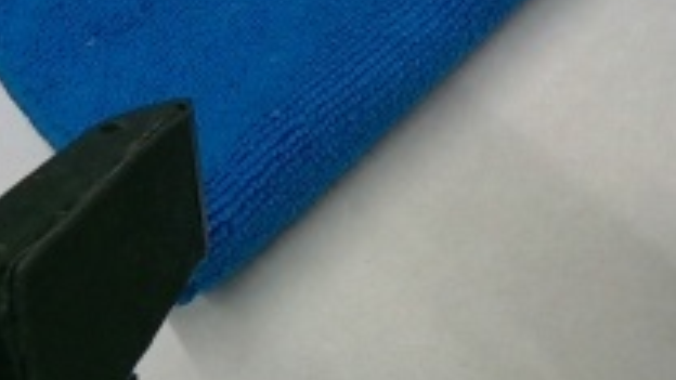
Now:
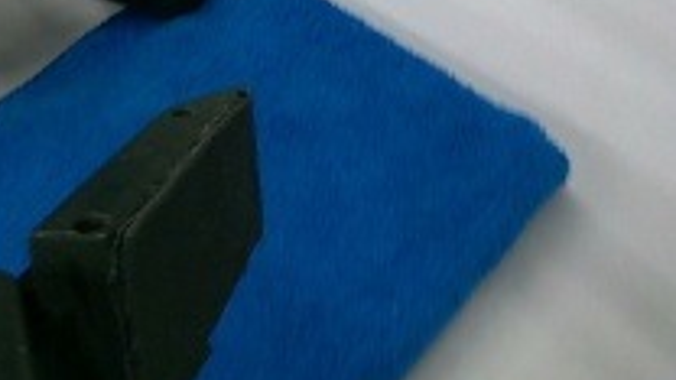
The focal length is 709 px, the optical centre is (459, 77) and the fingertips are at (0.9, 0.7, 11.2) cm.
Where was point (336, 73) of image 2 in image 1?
out of view
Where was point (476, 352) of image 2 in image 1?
[558, 20]
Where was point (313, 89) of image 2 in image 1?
out of view
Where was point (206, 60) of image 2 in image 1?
out of view
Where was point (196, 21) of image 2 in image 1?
out of view
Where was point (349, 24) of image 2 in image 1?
out of view
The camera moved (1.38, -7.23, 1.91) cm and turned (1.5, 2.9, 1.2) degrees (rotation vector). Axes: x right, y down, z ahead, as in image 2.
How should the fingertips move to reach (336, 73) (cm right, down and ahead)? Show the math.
Match in image 1: out of view, so can't triangulate
Depth by eye: about 18.7 cm
Right of the camera = (x - centre x) * depth / focal length = (336 - 459) * 18.7 / 709 = -3.2 cm
Down from the camera = (y - centre y) * depth / focal length = (73 - 77) * 18.7 / 709 = -0.1 cm
From the fingertips = (right, down, depth) - fingertips = (-3.2, -0.1, 18.7) - (0.9, 0.7, 11.2) = (-4.1, -0.8, 7.5) cm
Would the fingertips close on that exact spot? no
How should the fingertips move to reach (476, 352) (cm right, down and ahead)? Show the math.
Match in image 1: (558, 20)
Lens distortion: small
With the camera's turn undone = (558, 20) rotated by (-1.5, -2.9, -1.2) degrees = (520, 37)
Disparity in y = 37 - 352 = -315 px
Pixels from centre = 37 - 77 = -40 px
Depth = (focal length * move down - pixels from centre * move ahead) / disparity = (709 * (-7.23) - (-40) * 1.91) / (-315) = (-5126.07 - (-76.4)) / (-315) = -5049.67 / (-315) = 16.0 cm
Right of the camera = (x - centre x) * depth / focal length = (476 - 459) * 16.0 / 709 = 0.4 cm
Down from the camera = (y - centre y) * depth / focal length = (352 - 77) * 16.0 / 709 = 6.2 cm
From the fingertips = (right, down, depth) - fingertips = (0.4, 6.2, 16.0) - (0.9, 0.7, 11.2) = (-0.5, 5.5, 4.8) cm
Would the fingertips close on that exact spot? no
